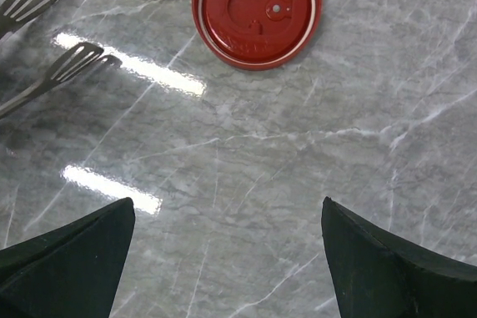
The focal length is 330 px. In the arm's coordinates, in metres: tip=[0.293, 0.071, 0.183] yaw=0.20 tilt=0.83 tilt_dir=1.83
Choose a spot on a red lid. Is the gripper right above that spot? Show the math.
Red lid: at (256, 13)
Where the gripper would land: (245, 176)
Offset right in the picture ≈ 0.011 m
Offset up in the picture ≈ 0.155 m
Picture right, in the arm's axes = (cos(yaw), sin(yaw)) = (cos(0.20), sin(0.20)) = (0.980, 0.199)
Picture up, in the arm's axes = (-sin(yaw), cos(yaw)) = (-0.199, 0.980)
Move = offset right × picture right + offset up × picture up = 0.011 × (0.980, 0.199) + 0.155 × (-0.199, 0.980) = (-0.020, 0.154) m
Target = tip + move = (0.293, 0.071) + (-0.020, 0.154) = (0.273, 0.225) m
Distance to move = √((-0.020)² + 0.154²) = 0.155 m
Lined up (within 0.02 m)? 0.155 ≥ 0.02, so no
